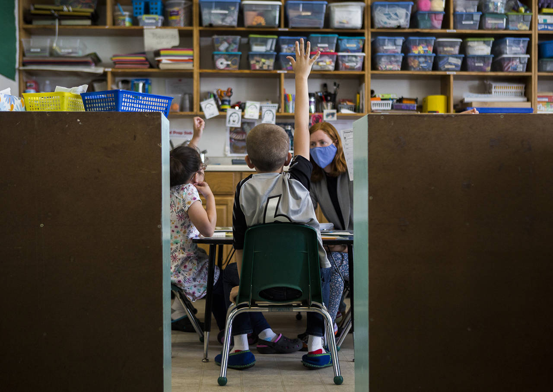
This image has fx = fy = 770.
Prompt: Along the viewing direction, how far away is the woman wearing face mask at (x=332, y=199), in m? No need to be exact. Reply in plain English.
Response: Seen from the camera, the woman wearing face mask at (x=332, y=199) lies at a depth of 3.9m.

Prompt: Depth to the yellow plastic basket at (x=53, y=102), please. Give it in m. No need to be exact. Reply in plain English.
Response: Looking through the camera, the yellow plastic basket at (x=53, y=102) is about 2.8m away.

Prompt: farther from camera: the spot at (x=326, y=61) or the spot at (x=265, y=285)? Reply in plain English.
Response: Between the spot at (x=265, y=285) and the spot at (x=326, y=61), the one that lies farther from the camera is the spot at (x=326, y=61).

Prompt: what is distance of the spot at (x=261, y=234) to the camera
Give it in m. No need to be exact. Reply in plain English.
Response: The spot at (x=261, y=234) sits 2.9m from the camera.

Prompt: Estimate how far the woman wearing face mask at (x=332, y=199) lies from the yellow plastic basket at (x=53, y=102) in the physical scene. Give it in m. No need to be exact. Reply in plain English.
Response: The Euclidean distance from the yellow plastic basket at (x=53, y=102) to the woman wearing face mask at (x=332, y=199) measures 1.6m.

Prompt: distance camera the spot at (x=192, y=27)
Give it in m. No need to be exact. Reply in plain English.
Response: The camera is separated from the spot at (x=192, y=27) by 5.5m.

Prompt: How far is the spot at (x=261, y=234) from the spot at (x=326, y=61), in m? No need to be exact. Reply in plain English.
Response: The spot at (x=326, y=61) lies at a distance from the spot at (x=261, y=234) of about 2.8m.

